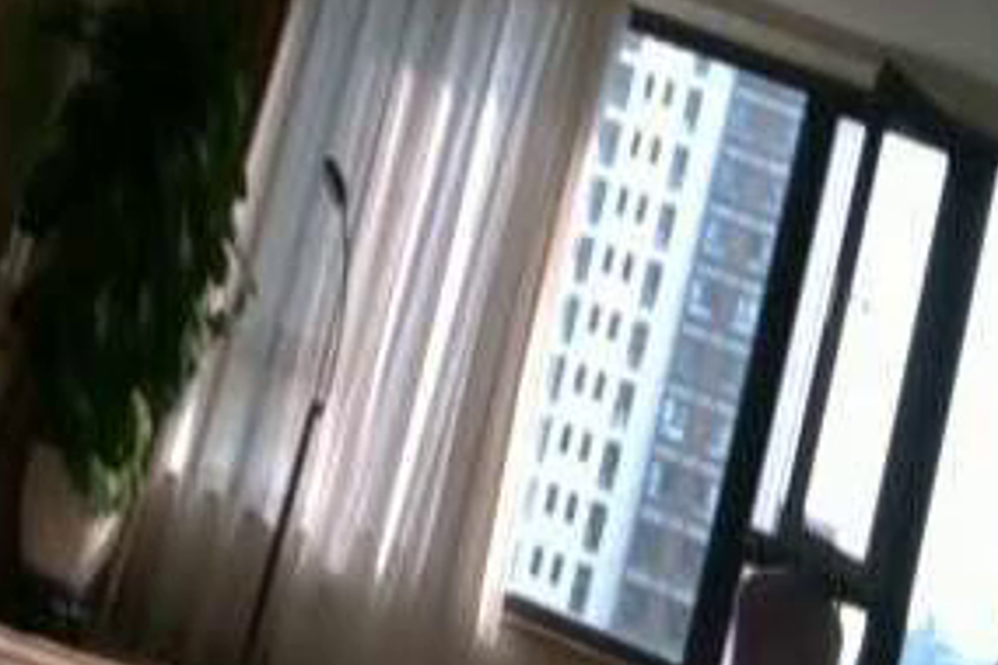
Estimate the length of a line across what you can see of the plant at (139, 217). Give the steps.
Physical span ≈ 61.0 cm
Edge pixels: (19, 207), (232, 225)
Span in pixels = √((232 − 19)² + (225 − 207)²) = 214 px
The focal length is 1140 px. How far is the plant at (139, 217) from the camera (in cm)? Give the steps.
Distance = focal length × physical span ÷ span in pixels = 1140 × 61.0 ÷ 214 = 325.0 cm
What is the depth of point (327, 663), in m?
3.86
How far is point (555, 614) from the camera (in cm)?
398.4
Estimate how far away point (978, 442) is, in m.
4.10
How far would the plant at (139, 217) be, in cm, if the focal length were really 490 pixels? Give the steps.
Distance = focal length × physical span ÷ span in pixels = 490 × 61.0 ÷ 214 = 139.7 cm
